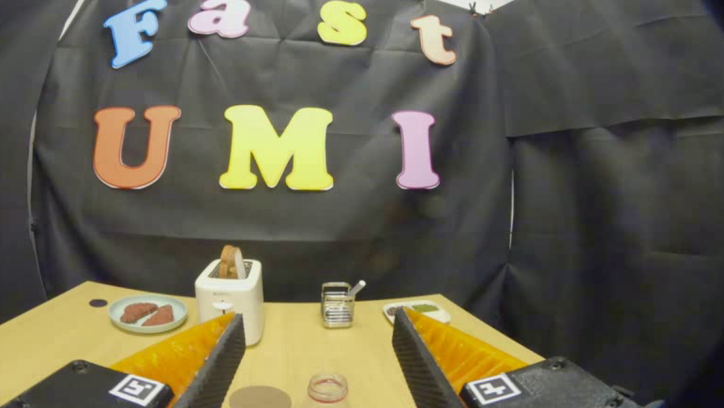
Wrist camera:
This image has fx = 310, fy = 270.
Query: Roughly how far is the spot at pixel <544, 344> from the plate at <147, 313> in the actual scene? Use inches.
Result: Roughly 49.1 inches
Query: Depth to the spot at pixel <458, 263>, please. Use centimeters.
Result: Roughly 102.8 centimeters
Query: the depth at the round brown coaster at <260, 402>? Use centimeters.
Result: Roughly 32.2 centimeters
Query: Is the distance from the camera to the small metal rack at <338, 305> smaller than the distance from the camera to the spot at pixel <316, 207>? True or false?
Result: True
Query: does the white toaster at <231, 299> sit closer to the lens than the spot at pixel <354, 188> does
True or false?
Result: True
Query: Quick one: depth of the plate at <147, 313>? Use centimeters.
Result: Roughly 52.0 centimeters
